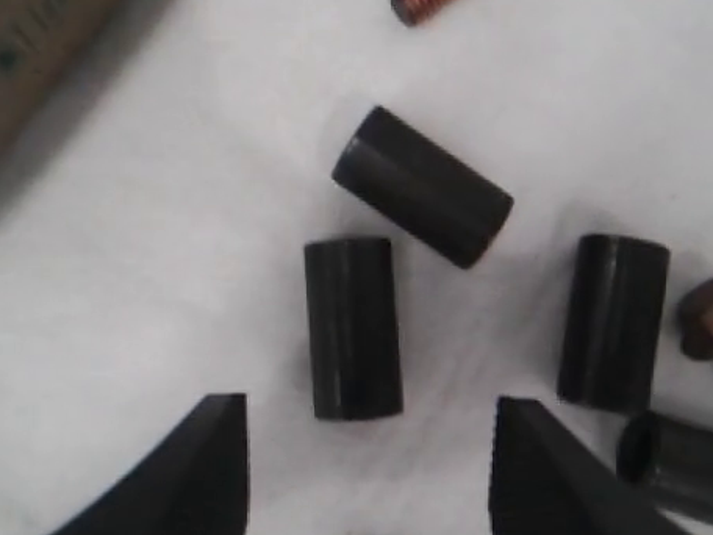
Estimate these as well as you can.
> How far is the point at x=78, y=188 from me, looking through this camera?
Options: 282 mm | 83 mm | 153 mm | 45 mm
153 mm
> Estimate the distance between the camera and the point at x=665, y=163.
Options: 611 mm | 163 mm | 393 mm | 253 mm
163 mm
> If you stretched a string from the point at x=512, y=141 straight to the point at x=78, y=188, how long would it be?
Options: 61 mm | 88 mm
88 mm
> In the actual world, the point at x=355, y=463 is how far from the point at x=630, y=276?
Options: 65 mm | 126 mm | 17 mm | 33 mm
65 mm
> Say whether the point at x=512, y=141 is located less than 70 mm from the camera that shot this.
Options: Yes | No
No
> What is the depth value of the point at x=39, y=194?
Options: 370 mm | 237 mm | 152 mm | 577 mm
152 mm
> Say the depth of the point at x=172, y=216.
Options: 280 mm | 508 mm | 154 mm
154 mm
